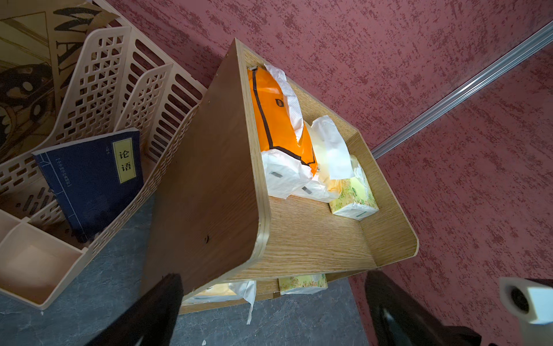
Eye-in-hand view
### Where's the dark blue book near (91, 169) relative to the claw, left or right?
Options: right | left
left

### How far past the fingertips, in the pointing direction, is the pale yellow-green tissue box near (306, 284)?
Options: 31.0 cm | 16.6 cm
16.6 cm

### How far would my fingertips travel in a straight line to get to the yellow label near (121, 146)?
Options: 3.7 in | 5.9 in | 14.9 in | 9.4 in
14.9 in

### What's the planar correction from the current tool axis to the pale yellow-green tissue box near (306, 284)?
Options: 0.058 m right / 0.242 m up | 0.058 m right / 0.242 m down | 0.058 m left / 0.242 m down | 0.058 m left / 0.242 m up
0.058 m right / 0.242 m down

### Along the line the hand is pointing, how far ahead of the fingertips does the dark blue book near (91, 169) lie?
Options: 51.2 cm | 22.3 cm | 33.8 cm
22.3 cm

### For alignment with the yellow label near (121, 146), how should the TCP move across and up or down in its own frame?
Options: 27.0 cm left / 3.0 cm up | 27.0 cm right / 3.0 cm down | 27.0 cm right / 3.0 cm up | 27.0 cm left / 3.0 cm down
27.0 cm left / 3.0 cm down

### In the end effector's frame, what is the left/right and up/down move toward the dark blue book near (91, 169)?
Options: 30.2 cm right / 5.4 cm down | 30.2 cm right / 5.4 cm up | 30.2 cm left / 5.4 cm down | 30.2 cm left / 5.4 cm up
30.2 cm left / 5.4 cm down

